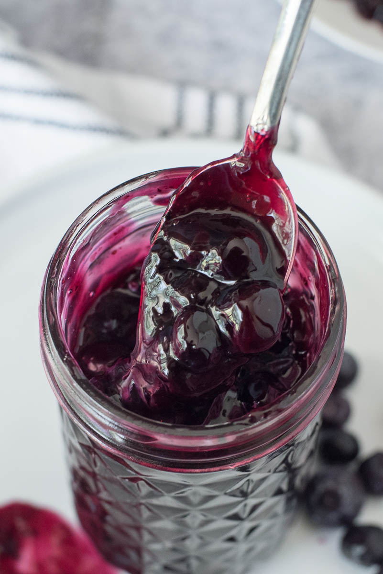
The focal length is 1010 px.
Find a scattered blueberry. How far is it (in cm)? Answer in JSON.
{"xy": [333, 497], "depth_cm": 28.8}
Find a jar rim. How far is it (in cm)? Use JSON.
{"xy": [172, 436], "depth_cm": 21.5}
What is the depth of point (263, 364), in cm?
23.9
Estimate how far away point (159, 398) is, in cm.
23.0
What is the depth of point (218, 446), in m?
0.217
